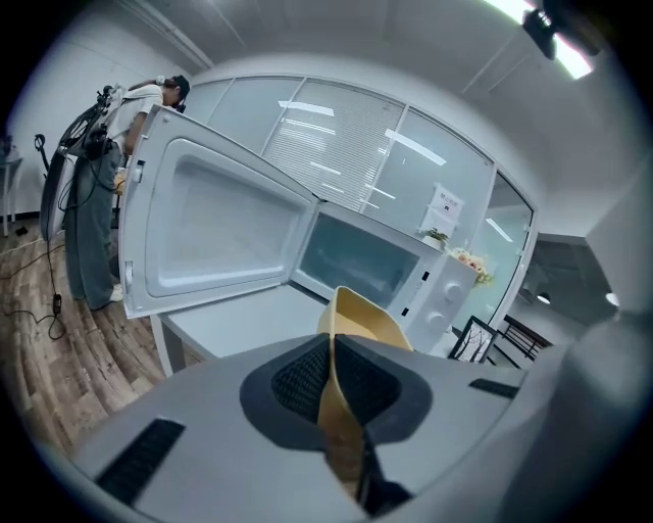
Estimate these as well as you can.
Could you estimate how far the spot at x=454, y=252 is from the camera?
Approximately 458 mm.

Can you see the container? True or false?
true

